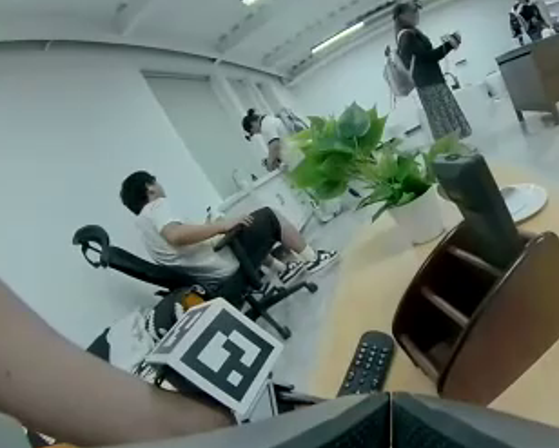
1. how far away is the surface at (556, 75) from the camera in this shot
Depth: 1.34 m.
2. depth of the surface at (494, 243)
About 0.16 m.
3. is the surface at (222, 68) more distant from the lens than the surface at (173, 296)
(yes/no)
yes
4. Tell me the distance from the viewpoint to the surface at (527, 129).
Approximately 1.82 m.
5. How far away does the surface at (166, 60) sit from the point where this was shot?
Approximately 3.26 m.
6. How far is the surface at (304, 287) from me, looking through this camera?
It's roughly 1.93 m from the lens.
